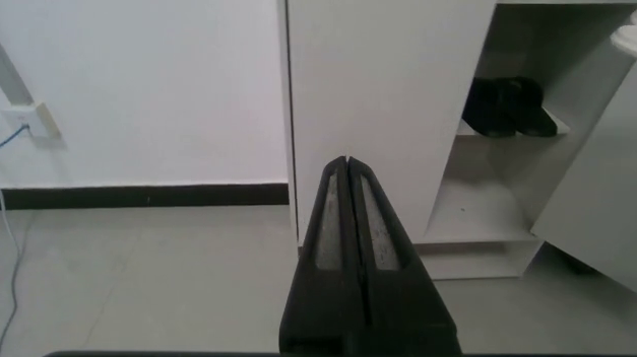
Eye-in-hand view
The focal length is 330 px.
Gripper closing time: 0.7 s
### the depth at the spot at pixel column 157, row 197, in centimeters?
roughly 91.2 centimeters

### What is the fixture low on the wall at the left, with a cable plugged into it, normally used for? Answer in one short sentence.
It is used to connect a cable for power or data.

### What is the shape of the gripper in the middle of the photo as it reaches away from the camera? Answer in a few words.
Tapered, narrowing towards the tip

### does the camera sit more than 120 centimeters from the black slippers @ column 509, row 105
no

### camera to the spot at pixel column 565, row 343 distance pls
Measure in centimeters.
roughly 68.6 centimeters

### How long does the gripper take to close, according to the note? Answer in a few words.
0.7 s

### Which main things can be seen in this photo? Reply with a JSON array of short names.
["cabinet", "footwear", "wall", "baseboard", "floor", "wall socket", "cable", "gripper"]

